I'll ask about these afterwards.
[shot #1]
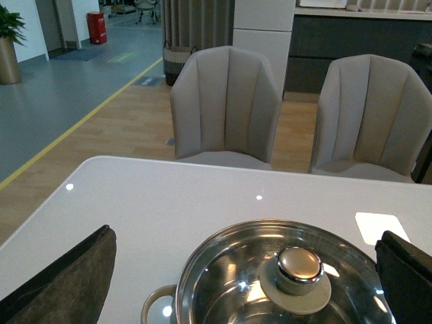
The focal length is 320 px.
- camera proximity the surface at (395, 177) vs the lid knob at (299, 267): the lid knob at (299, 267)
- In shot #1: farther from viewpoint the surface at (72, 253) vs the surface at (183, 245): the surface at (183, 245)
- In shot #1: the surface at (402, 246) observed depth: 0.088 m
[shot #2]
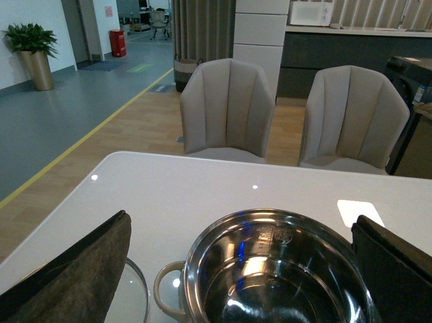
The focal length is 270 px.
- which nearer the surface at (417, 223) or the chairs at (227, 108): the surface at (417, 223)
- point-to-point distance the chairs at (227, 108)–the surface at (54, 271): 1.427 m
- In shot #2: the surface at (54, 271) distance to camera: 0.067 m
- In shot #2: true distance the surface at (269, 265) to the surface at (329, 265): 0.090 m
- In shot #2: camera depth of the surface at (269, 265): 0.424 m
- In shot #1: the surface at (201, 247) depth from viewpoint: 0.385 m
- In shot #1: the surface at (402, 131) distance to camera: 1.353 m
